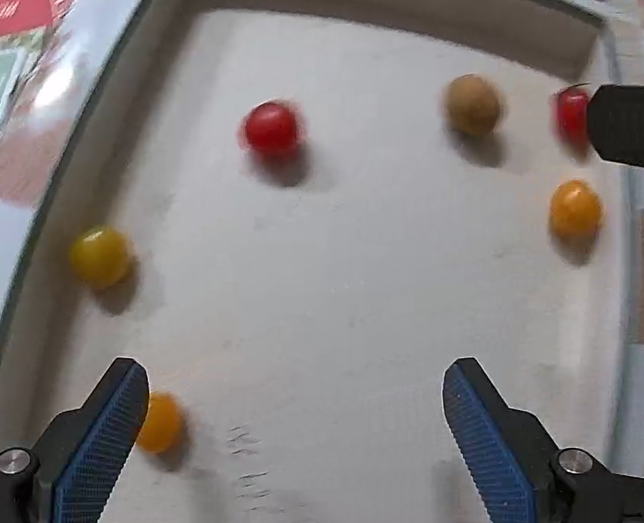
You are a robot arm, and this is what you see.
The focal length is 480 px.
larger camera distance the point at (452, 396) or the point at (402, 403): point at (402, 403)
proximity winner the point at (119, 408) vs the point at (104, 195): point at (119, 408)
sensor-to-point at (311, 354) distance (metres): 0.16
d(the point at (592, 99), the point at (402, 403)) (metres): 0.12
camera depth of the point at (592, 99) (metres): 0.10
the point at (482, 415) depth from viewpoint (metres): 0.09
